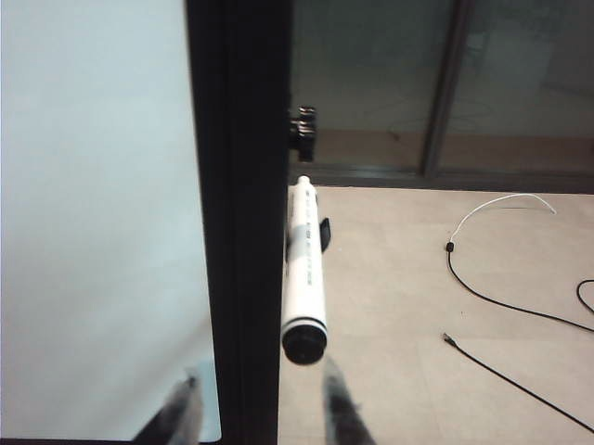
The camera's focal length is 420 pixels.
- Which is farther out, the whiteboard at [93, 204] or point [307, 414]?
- point [307, 414]
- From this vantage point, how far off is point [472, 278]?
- 148 centimeters
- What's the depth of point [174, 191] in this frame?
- 18 centimeters
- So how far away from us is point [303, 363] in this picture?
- 14 centimeters
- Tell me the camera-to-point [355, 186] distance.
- 199 centimeters
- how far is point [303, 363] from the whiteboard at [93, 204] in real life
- 11 centimeters
